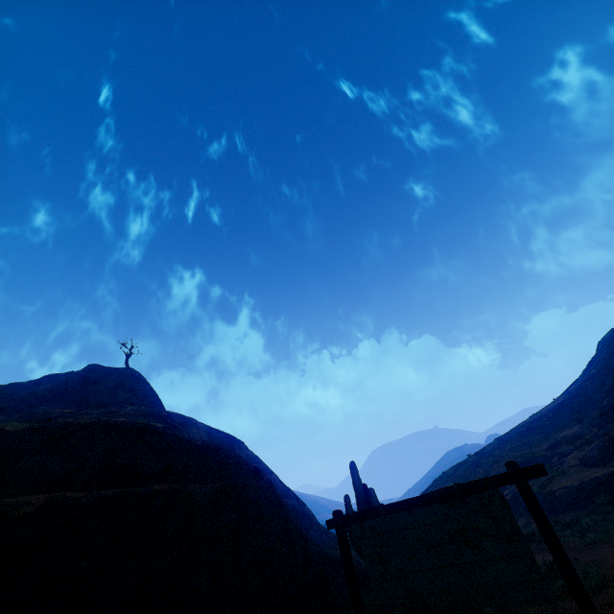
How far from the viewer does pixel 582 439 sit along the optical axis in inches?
866

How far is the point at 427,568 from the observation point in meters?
4.29

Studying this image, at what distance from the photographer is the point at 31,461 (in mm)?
8703

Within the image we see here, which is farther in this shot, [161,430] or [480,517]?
[161,430]

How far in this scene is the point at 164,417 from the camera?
2142 centimetres

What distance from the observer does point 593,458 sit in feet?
60.6

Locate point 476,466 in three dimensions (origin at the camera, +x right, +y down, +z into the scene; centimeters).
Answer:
(1956, 1845, 3547)

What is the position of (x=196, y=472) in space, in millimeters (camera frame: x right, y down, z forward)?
(-3911, 5841, 10836)

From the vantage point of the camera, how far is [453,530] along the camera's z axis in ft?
14.0

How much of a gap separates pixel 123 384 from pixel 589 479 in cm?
3633

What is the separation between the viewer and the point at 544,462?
23.7 metres

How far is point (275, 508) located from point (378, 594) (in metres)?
6.57

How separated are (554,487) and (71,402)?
35.8m

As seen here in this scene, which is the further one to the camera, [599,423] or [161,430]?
[599,423]

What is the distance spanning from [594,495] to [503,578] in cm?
1763

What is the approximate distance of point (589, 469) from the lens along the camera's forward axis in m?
18.0

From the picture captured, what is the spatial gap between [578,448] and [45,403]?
40704 mm

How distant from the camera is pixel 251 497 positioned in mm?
9969

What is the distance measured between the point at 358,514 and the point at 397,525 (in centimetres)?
69

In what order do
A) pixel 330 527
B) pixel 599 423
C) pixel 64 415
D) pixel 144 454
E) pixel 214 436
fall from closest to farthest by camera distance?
pixel 330 527
pixel 144 454
pixel 64 415
pixel 599 423
pixel 214 436

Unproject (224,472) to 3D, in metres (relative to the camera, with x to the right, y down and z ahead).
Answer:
(-2.92, 5.90, 10.94)

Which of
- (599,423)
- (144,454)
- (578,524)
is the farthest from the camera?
(599,423)

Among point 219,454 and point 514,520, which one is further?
point 219,454
